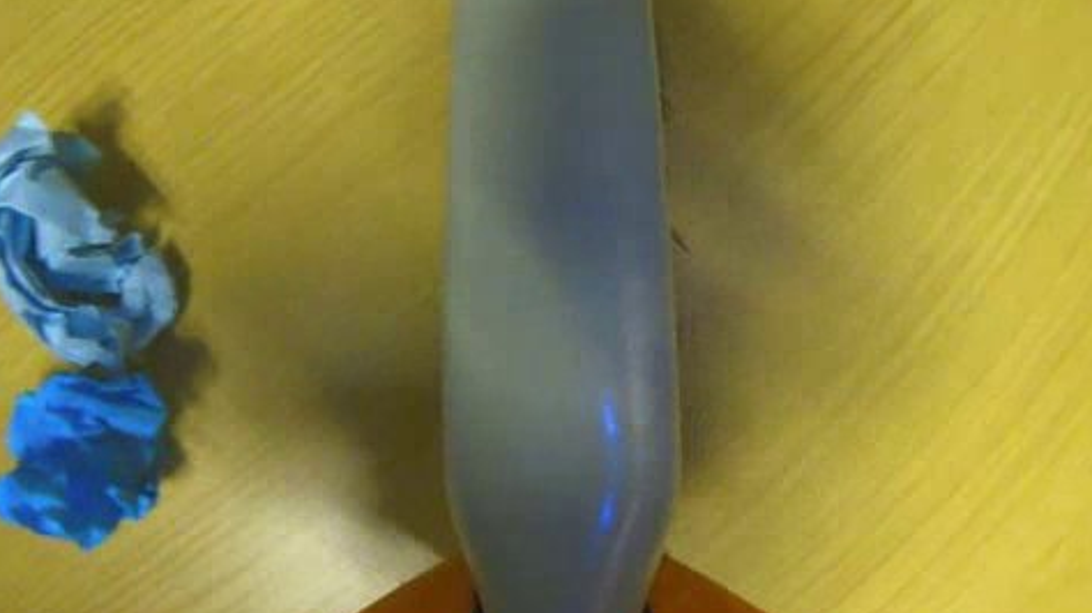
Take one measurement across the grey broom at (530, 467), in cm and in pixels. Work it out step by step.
Physical size ≈ 3.3 cm
Edge pixels: (445, 470), (675, 462)
Apparent size = sqrt((675 - 445)^2 + (470 - 462)^2) = 230 px
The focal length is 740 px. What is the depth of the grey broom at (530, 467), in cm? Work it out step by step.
Distance = focal length * physical size / apparent size = 740 * 3.3 / 230 = 10.6 cm
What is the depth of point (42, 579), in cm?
13.6
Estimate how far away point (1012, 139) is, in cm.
17.3
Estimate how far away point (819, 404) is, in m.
0.159
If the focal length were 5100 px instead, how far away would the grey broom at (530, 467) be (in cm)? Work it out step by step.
Distance = focal length * physical size / apparent size = 5100 * 3.3 / 230 = 73.2 cm
